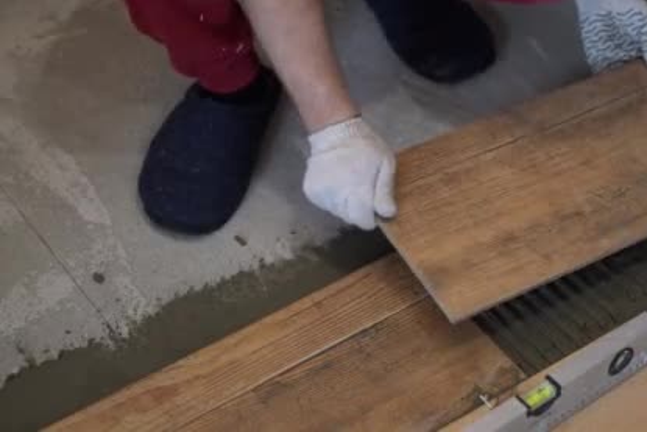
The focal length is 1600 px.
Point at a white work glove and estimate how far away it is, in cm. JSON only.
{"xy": [351, 173], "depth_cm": 194.1}
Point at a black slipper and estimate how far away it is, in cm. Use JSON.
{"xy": [205, 158], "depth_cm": 213.4}
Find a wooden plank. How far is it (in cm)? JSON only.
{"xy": [563, 186], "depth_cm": 204.8}
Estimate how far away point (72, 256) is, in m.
2.083
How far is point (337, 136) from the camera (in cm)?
196.0
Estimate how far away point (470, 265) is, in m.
1.951
